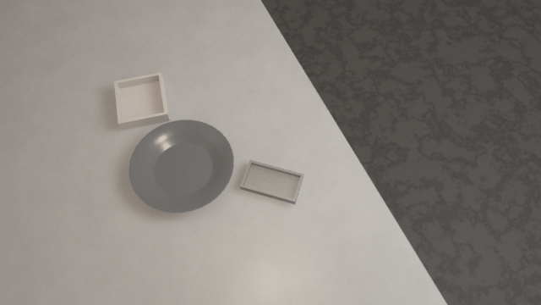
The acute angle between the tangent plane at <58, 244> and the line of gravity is 90°.
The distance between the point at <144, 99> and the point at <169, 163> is 16cm.
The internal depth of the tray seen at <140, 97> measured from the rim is 2cm.
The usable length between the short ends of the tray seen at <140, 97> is 10cm.
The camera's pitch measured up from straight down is 29°.
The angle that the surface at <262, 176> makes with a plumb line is 90°.
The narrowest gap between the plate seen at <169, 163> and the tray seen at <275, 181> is 2cm.
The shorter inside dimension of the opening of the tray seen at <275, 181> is 5cm.
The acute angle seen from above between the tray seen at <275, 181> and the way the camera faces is 72°.
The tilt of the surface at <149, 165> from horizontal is 23°.
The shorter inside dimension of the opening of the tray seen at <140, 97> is 9cm.
